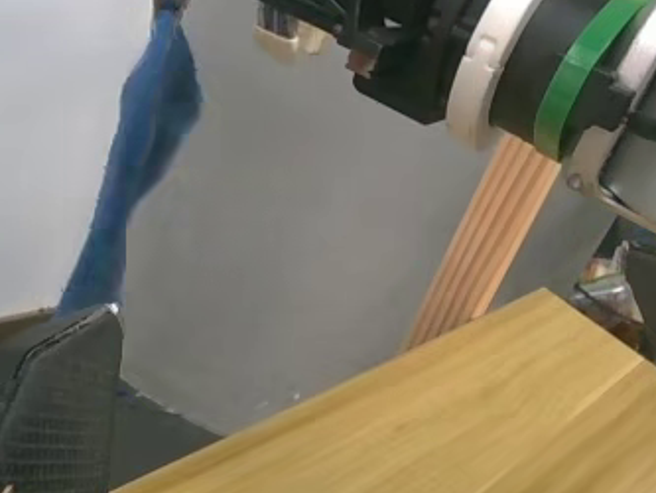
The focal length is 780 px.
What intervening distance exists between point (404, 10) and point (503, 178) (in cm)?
33.9

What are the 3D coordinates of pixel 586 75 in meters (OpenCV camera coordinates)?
(0.066, -0.044, 0.199)

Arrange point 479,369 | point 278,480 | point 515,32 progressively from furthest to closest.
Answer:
point 479,369, point 278,480, point 515,32

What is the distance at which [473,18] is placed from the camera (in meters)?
0.217

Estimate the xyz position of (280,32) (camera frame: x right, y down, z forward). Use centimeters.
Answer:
(-1.5, -6.9, 25.0)

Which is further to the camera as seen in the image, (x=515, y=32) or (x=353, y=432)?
(x=353, y=432)

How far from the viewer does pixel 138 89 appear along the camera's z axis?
0.247m

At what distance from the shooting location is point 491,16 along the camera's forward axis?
20.7 centimetres

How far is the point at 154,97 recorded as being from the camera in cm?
24.9

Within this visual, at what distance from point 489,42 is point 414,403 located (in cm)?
28.9

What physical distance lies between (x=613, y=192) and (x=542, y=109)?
1.23 inches

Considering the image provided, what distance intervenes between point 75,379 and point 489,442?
39.6cm

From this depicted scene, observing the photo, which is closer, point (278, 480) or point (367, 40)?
point (367, 40)

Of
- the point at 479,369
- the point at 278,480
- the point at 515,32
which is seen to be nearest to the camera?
the point at 515,32

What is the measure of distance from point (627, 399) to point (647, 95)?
392 mm

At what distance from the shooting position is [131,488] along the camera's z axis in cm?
33.1

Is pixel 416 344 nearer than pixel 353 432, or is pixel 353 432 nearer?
pixel 353 432

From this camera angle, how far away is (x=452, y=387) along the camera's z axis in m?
0.487

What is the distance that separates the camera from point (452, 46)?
222 millimetres

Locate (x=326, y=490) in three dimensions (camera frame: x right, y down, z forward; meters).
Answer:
(0.000, 0.117, 0.372)

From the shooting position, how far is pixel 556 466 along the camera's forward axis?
0.453m

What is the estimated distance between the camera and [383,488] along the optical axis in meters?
0.388

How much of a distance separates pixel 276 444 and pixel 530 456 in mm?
162
